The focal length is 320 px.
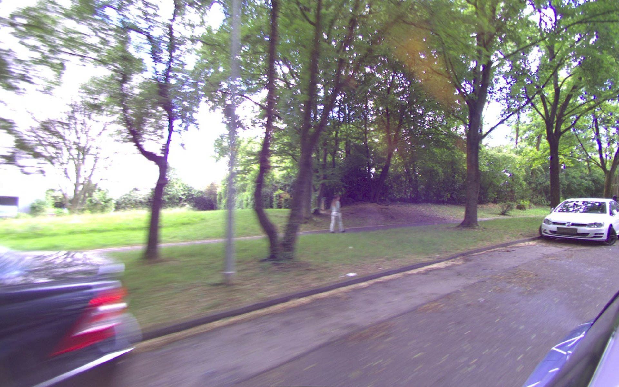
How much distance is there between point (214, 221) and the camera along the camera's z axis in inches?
597

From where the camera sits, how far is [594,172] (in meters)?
40.9

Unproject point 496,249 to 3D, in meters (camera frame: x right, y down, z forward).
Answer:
(5.35, 1.59, 8.94)

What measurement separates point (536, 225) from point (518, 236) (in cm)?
390

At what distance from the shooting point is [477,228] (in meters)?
12.5

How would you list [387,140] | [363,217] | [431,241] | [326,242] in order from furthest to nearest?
[387,140] → [363,217] → [431,241] → [326,242]

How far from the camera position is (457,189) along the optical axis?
94.7 feet

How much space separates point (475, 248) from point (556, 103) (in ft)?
49.6

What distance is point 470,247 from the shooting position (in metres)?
8.57

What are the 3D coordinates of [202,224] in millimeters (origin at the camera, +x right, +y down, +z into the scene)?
(-4596, 1482, 14304)

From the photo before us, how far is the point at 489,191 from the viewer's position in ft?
102

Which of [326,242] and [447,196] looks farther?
[447,196]

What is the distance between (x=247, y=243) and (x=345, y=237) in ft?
10.3

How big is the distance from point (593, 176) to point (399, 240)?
44.2 meters

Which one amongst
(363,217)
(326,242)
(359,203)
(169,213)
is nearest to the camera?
(326,242)

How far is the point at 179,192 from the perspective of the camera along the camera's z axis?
45.1 meters

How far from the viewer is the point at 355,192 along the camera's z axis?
26.4 meters

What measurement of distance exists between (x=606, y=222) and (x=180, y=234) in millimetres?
14290

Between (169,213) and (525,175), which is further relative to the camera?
(525,175)

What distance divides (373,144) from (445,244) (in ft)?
59.5

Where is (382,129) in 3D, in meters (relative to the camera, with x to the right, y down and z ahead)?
(6.81, -5.09, 28.12)

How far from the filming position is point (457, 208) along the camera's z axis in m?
26.4

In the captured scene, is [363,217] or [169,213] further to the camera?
[363,217]
